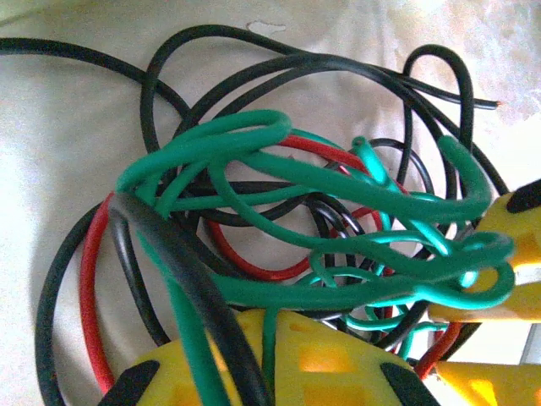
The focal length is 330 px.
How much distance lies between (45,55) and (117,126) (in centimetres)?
2.2

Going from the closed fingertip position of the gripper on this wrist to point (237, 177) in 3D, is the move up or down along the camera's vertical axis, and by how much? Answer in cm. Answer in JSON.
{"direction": "up", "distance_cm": 4.3}

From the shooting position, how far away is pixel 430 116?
12.5 cm

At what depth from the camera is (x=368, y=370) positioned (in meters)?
0.061

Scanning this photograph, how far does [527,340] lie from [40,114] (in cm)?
25.6

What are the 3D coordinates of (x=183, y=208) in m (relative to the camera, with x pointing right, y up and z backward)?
(-0.019, -0.001, -0.078)

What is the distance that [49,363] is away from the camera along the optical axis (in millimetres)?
70

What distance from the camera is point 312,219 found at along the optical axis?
115mm

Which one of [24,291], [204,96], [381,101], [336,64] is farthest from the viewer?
[381,101]

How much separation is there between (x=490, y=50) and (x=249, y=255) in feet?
0.698

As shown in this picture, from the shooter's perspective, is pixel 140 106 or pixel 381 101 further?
pixel 381 101

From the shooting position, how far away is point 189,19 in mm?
97

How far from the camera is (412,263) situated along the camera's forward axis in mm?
56

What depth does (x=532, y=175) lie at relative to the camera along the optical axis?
0.219 meters

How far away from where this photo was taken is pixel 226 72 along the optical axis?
102 mm

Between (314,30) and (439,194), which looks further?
(439,194)

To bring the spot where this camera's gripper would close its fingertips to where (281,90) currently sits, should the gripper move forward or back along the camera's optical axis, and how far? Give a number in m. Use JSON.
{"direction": "forward", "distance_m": 0.019}

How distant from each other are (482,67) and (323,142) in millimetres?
152

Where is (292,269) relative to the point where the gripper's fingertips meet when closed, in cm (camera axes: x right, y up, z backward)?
(0.8, 1.4, -1.1)

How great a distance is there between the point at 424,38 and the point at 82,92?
0.532 ft

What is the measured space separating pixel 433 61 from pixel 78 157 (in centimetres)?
17.0

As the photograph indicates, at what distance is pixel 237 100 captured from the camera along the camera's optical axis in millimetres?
98

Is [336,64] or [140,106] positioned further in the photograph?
[336,64]

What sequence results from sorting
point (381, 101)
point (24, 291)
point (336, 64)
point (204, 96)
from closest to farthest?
point (24, 291) → point (204, 96) → point (336, 64) → point (381, 101)

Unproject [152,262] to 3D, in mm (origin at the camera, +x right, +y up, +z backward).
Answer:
(-29, -15, -85)

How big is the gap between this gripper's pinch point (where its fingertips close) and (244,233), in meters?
0.028

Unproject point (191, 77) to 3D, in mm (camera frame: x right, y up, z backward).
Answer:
(-21, 37, -96)
